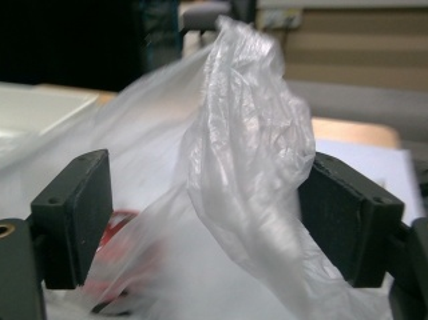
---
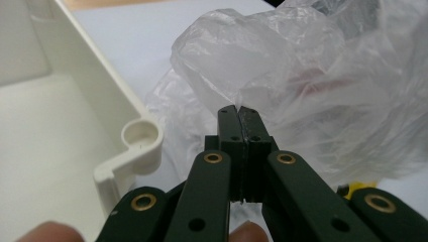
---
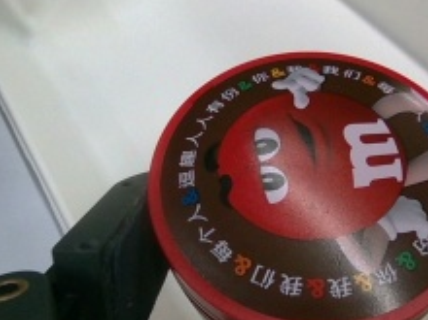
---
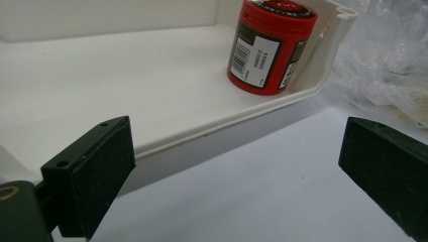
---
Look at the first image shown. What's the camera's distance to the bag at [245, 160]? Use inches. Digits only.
3.5

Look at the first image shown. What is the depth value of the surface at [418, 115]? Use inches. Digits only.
75.4

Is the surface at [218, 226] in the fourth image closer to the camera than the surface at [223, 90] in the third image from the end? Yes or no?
Yes

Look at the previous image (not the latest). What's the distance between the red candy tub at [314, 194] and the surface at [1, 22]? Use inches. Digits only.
9.1

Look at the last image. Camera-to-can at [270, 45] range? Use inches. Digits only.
7.1

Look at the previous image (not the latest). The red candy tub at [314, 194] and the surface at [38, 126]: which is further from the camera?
surface at [38, 126]

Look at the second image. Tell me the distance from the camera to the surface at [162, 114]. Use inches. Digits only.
8.2

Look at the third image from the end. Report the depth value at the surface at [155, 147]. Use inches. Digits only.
3.9

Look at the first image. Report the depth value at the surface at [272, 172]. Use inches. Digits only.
3.5

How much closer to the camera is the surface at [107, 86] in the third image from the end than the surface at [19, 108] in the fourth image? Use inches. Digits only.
0.8

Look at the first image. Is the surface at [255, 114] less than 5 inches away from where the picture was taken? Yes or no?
Yes

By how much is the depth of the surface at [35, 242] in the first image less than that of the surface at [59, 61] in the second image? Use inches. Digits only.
5.7

